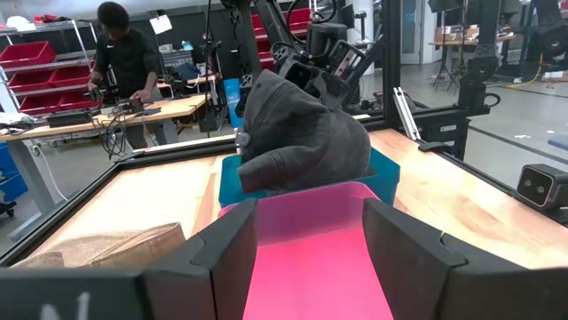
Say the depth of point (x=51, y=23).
371.8 cm from the camera.
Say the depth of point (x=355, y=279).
31.6 cm from the camera.
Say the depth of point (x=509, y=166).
233.7 cm from the camera.
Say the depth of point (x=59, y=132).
190.4 cm from the camera.
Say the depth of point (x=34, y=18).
368.0 cm from the camera.
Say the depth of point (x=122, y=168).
75.1 cm from the camera.
